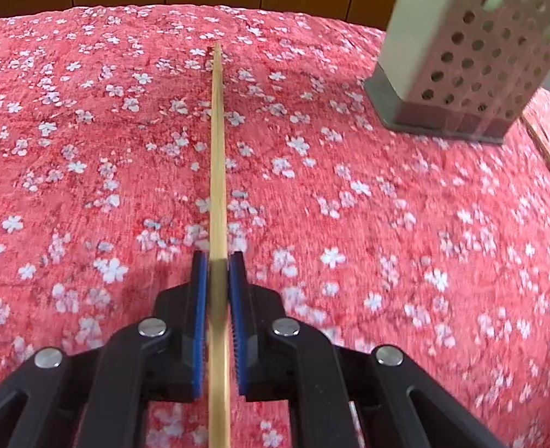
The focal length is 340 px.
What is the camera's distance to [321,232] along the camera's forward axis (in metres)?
0.152

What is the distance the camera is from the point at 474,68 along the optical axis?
16.6 centimetres

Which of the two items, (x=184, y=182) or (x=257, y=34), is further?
(x=257, y=34)

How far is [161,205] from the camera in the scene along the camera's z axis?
0.468ft

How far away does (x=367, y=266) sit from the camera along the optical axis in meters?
0.148

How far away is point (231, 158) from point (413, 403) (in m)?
0.137

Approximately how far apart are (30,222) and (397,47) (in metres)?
0.227

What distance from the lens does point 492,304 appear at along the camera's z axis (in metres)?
0.148

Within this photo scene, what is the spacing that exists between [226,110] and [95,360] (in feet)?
0.508

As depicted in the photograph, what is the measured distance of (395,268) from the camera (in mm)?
149

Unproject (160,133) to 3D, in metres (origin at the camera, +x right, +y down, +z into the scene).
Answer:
(-0.060, -0.048, 0.166)

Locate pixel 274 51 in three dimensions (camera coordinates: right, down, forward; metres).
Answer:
(0.003, -0.129, 0.231)

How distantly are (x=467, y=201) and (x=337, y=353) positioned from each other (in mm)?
156

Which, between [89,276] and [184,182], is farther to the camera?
[184,182]

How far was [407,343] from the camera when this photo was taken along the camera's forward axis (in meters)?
0.130

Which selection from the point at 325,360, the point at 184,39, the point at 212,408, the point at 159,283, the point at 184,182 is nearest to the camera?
the point at 325,360

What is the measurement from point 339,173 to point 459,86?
10.4 cm

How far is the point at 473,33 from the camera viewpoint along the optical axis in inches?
5.66

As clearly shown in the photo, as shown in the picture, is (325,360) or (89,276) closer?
(325,360)

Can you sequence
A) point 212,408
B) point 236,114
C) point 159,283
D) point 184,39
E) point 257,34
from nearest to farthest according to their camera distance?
point 212,408, point 159,283, point 236,114, point 184,39, point 257,34

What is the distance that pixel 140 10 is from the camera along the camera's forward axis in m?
0.241

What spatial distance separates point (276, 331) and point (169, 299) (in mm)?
32

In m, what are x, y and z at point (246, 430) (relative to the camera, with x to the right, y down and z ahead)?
(-0.007, 0.073, 0.102)
